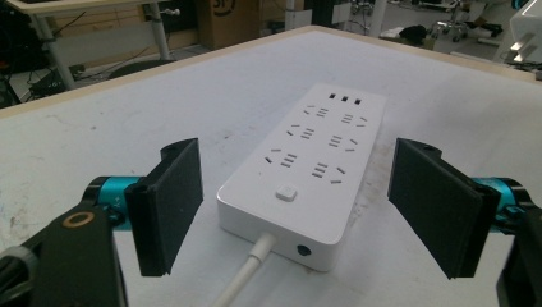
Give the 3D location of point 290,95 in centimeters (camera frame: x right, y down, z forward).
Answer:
(2.6, -7.8, 37.1)

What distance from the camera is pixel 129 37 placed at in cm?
162.2

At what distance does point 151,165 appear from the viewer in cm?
25.5

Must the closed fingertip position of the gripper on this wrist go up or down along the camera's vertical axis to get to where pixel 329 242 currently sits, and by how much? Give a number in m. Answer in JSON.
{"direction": "down", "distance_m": 0.043}

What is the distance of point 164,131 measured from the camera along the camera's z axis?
301 mm

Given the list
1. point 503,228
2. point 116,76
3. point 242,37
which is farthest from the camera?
point 242,37

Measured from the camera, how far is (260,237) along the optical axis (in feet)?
0.576

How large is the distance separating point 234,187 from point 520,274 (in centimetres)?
15.3

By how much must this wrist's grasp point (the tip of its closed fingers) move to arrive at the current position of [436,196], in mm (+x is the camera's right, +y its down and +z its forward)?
(40, 5, -31)

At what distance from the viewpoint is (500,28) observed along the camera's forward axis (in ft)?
8.670

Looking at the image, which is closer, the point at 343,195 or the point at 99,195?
the point at 99,195

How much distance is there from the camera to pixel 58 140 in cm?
28.5

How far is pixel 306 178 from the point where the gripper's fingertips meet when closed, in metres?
0.089

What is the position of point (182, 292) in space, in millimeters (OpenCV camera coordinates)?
(-53, 83, 164)

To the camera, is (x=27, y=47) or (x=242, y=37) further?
(x=242, y=37)

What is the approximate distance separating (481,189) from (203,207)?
18.3 centimetres

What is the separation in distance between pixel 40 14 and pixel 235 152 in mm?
1228

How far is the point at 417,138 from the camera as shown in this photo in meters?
0.295

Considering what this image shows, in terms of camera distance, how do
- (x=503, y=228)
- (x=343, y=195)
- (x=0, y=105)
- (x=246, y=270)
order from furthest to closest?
(x=0, y=105)
(x=343, y=195)
(x=246, y=270)
(x=503, y=228)

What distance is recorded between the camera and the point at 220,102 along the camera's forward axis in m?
0.352

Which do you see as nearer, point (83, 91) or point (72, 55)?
point (83, 91)

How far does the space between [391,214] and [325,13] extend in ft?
4.539

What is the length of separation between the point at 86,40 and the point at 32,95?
0.556 m

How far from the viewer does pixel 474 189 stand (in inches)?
2.77

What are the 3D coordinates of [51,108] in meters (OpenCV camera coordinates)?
(-0.271, -0.056, 0.340)

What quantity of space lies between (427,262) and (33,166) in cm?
33.3

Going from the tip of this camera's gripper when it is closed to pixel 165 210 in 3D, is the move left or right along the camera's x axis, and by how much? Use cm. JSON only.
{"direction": "left", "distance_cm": 3.8}
